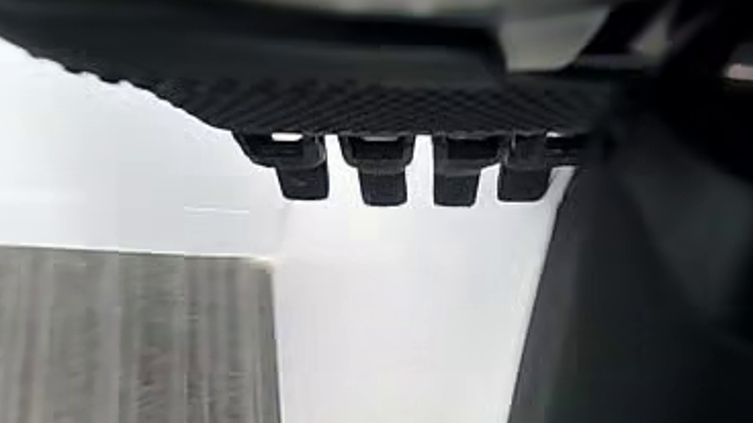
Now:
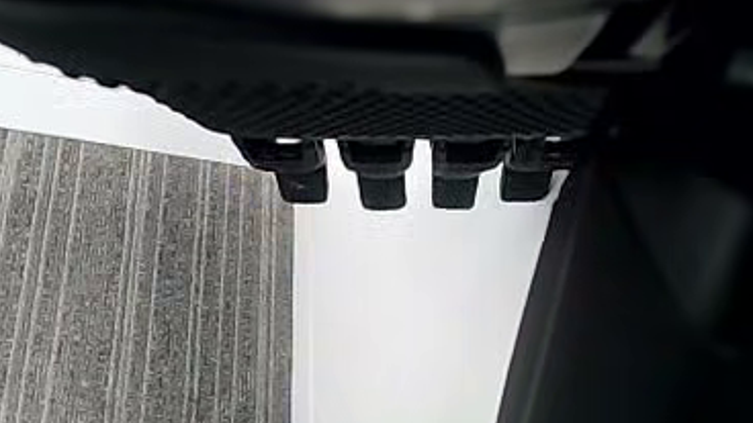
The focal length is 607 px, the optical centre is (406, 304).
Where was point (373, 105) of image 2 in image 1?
on the gripper
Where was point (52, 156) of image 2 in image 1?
[19, 268]
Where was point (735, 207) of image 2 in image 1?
on the gripper
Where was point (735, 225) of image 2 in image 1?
on the gripper
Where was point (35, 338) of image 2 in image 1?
out of view
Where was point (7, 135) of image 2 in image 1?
out of view
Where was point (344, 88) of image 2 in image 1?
on the gripper
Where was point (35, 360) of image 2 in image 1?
out of view
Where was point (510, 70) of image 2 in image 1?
on the gripper
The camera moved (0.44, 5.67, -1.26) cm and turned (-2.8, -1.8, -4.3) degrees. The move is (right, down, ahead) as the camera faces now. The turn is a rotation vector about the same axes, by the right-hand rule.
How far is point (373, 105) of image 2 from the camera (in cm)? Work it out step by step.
Match in image 1: it moves with the camera, so can't triangulate
Estimated depth ≈ 5.6 cm
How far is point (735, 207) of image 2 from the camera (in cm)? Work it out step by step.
Match in image 1: it moves with the camera, so can't triangulate
Estimated depth ≈ 4.4 cm
